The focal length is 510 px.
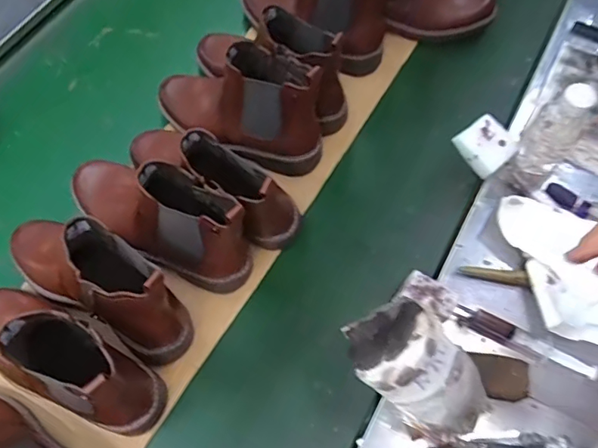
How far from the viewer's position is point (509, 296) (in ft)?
1.907

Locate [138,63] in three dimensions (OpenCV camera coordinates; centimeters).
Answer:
(-27.0, -27.2, 85.9)

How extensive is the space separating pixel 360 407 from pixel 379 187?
30.3cm

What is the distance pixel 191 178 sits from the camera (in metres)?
0.534

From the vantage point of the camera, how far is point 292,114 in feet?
2.028

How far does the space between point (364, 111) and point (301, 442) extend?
1.520 ft

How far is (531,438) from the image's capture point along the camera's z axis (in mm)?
427

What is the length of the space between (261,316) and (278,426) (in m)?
0.126

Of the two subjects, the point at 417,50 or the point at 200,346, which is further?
the point at 417,50

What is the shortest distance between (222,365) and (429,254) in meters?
0.289

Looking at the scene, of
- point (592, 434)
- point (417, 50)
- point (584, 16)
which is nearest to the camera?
point (592, 434)

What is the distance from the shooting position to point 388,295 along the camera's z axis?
63.0cm

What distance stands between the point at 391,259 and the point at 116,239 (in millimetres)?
337

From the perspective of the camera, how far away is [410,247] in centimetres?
66.3

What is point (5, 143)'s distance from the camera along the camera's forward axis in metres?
0.760

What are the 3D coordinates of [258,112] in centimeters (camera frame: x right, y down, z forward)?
(-4.9, -13.7, 62.6)

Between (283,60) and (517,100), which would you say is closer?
(283,60)

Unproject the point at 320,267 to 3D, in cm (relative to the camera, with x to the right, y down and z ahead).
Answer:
(2.8, 5.7, 66.2)

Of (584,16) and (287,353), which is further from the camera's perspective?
(584,16)

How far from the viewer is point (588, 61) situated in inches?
28.53

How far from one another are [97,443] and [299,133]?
424 millimetres

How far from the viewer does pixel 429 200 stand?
694 mm

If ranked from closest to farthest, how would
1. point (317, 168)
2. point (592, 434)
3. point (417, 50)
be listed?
point (592, 434) → point (317, 168) → point (417, 50)
